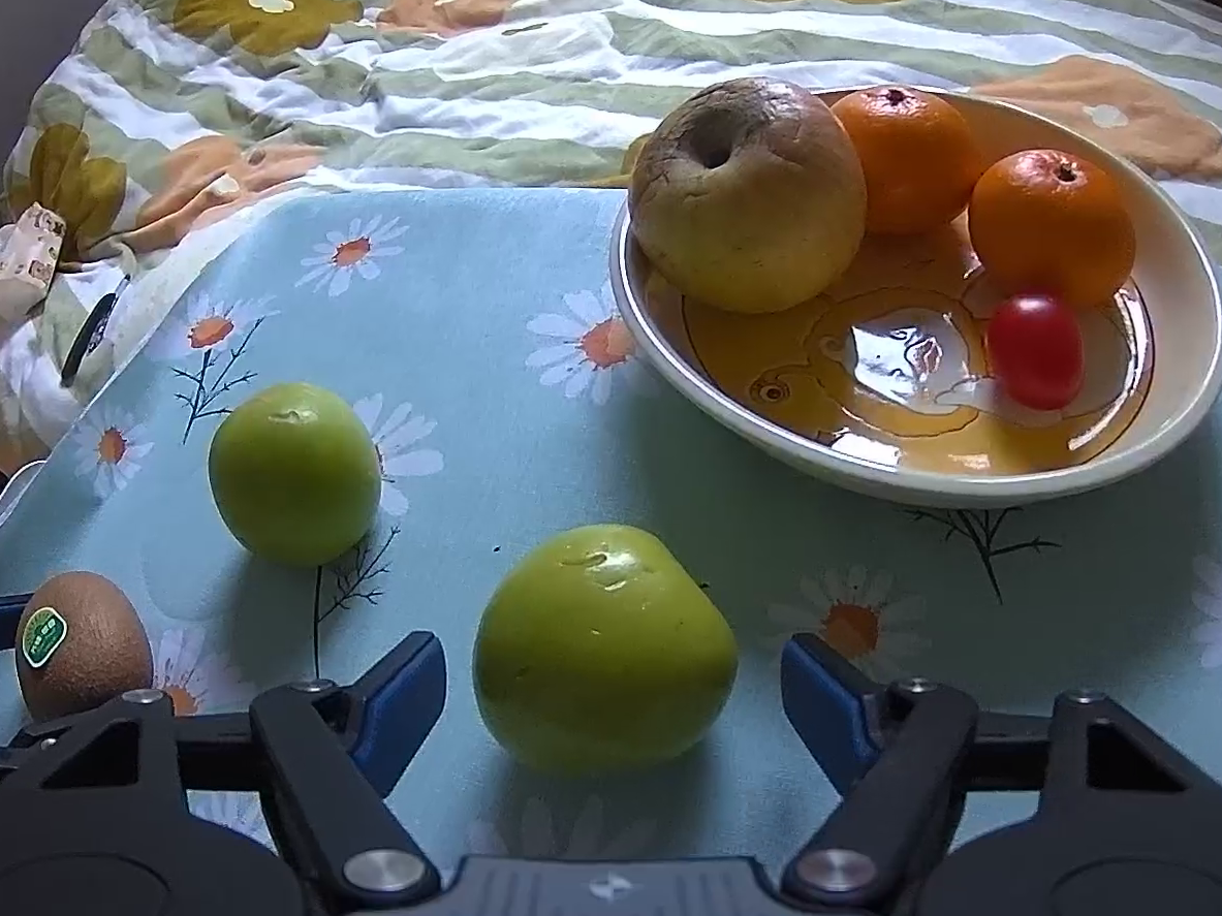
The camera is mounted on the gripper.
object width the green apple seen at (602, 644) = 5 cm.
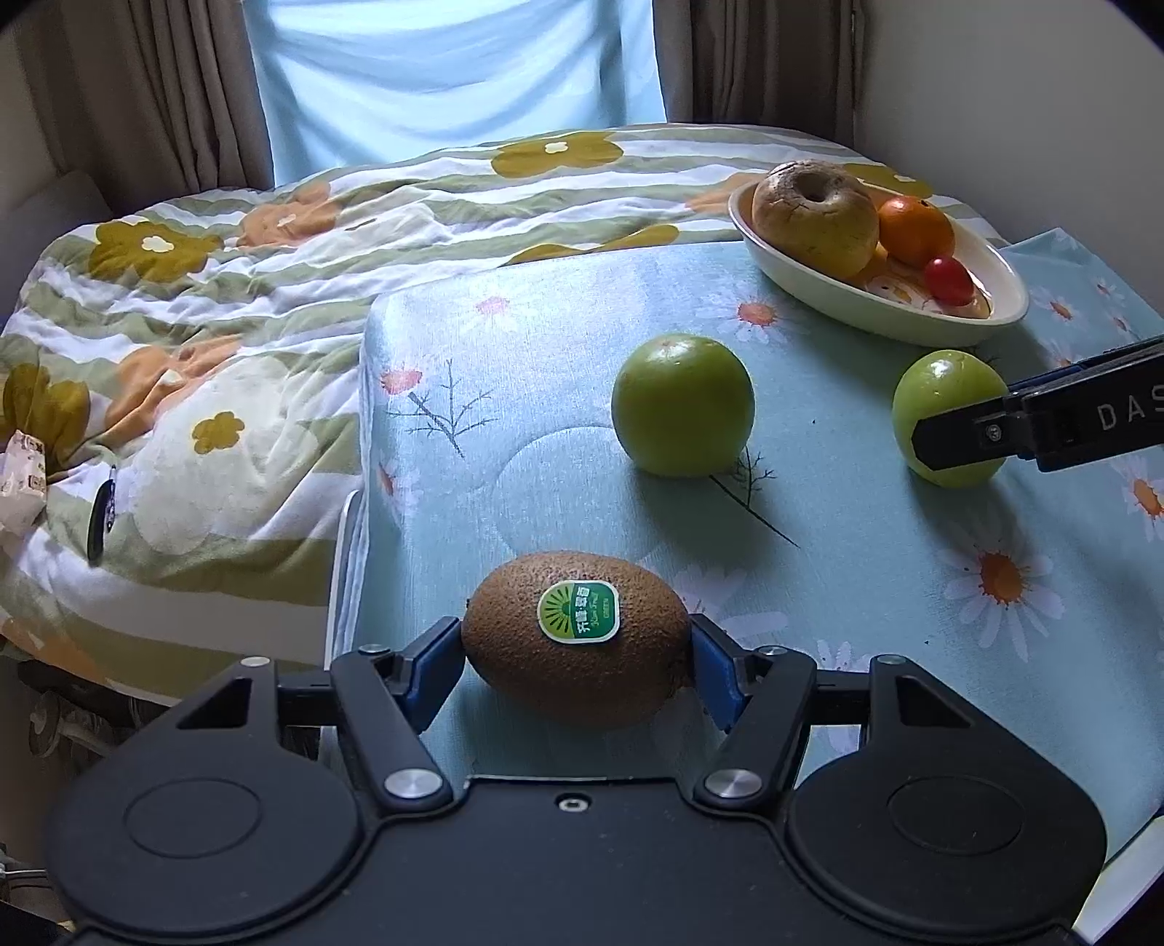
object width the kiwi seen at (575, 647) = 6 cm.
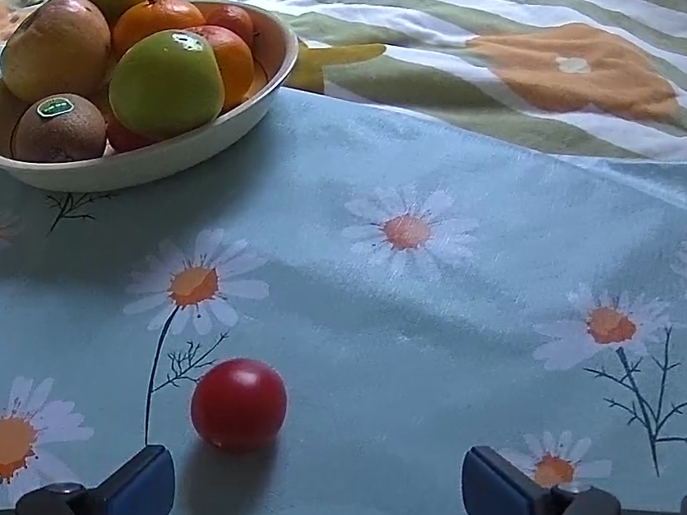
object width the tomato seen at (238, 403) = 3 cm.
